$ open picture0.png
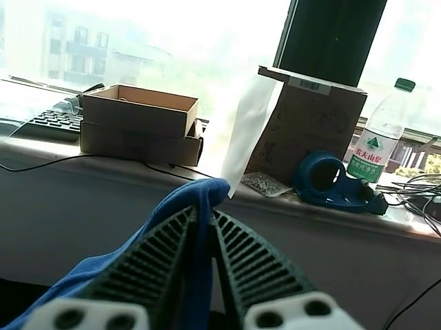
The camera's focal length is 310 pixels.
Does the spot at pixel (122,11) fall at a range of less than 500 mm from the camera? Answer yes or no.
No.

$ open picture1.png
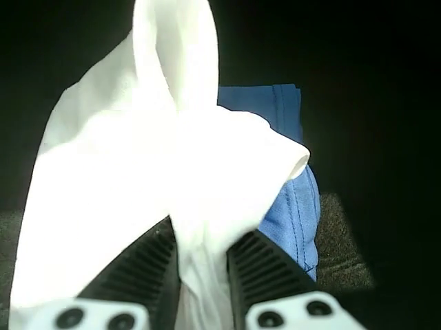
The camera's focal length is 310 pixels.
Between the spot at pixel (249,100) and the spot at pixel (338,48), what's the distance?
114 mm.

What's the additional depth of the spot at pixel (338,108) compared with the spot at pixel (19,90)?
65 mm.

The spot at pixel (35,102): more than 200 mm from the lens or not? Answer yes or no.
Yes.

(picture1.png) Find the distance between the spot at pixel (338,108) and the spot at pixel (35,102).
268 mm.

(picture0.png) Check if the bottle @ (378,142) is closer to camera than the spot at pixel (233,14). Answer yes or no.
Yes.

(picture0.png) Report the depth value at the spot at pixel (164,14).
840 mm.

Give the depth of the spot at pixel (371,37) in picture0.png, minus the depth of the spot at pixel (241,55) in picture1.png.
440 mm.

